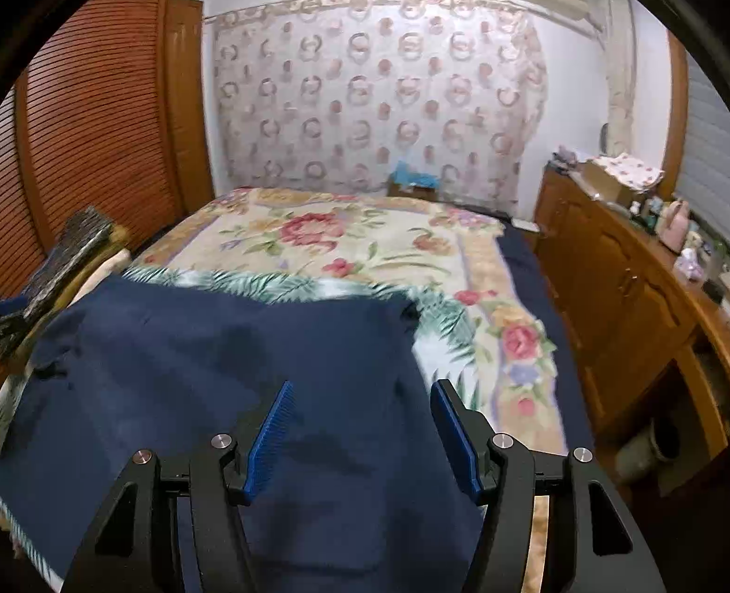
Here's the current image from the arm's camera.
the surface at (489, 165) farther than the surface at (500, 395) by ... 1101 millimeters
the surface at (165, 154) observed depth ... 929 millimeters
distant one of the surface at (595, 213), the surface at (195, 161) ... the surface at (195, 161)
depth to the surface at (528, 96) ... 1272 millimeters
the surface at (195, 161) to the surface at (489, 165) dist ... 1997 millimeters
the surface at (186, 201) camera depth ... 1154 millimeters
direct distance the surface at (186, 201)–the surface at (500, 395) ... 1440 millimeters
